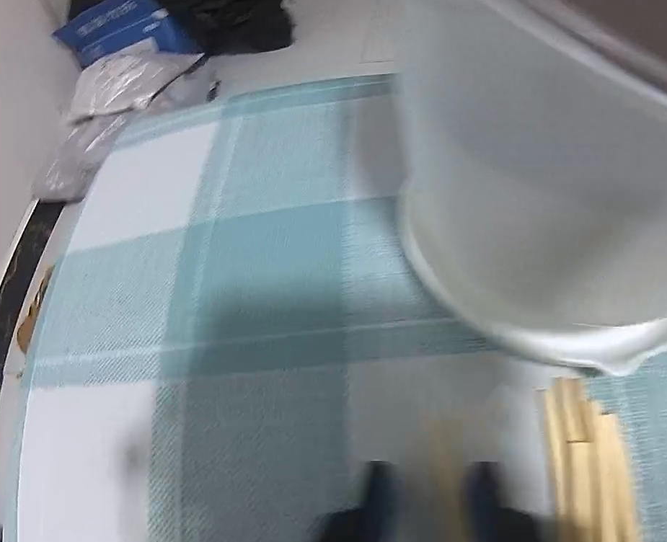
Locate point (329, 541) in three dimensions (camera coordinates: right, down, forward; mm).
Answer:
(-3, 55, 80)

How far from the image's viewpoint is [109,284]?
0.181 m

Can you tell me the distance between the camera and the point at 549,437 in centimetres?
11.1

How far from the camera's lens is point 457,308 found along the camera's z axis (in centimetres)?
12.8

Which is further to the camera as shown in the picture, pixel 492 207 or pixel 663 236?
pixel 492 207

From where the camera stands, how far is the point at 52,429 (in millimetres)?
148

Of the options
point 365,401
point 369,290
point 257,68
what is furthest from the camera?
point 257,68

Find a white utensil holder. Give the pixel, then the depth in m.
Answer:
[573, 181], 0.065 m

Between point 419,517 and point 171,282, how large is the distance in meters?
0.128

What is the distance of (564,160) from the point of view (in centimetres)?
6.2

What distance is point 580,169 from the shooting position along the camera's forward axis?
6.2cm

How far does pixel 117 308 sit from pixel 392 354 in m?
0.117

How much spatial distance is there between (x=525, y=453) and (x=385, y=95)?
18.1 cm

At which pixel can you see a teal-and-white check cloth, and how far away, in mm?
[256,282], 163 mm

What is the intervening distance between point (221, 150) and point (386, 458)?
0.545 ft

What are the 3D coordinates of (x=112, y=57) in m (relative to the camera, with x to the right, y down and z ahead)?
(-0.582, -0.568, 0.944)

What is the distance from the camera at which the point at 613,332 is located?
0.105m

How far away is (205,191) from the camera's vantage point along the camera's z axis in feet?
0.654

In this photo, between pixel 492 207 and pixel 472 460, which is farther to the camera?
pixel 472 460
